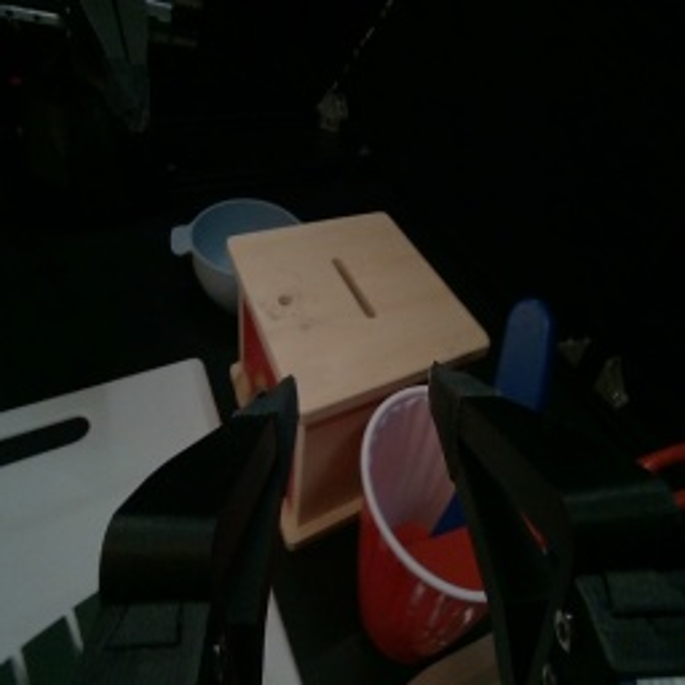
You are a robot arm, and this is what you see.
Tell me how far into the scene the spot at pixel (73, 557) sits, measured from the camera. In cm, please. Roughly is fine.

26 cm

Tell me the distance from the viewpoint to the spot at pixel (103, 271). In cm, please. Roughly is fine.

44 cm

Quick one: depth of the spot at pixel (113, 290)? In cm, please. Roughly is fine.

42 cm

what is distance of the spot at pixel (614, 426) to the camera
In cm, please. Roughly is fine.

41 cm

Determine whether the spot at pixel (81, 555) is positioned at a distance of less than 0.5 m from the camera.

yes

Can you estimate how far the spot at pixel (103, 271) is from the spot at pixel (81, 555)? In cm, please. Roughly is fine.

25 cm

